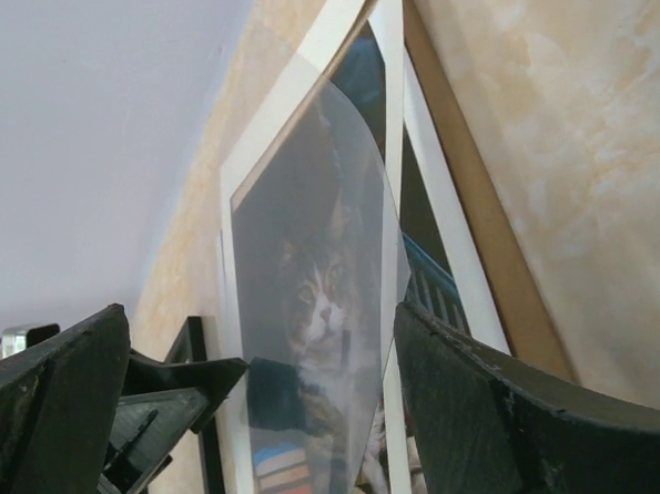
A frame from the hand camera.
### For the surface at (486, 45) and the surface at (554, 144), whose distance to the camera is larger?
surface at (486, 45)

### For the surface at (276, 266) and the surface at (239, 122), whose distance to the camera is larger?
surface at (239, 122)

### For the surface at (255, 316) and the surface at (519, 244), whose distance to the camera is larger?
surface at (255, 316)

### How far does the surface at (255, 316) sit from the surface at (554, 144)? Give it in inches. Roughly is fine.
11

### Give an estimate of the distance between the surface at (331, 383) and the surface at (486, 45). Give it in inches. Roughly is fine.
8

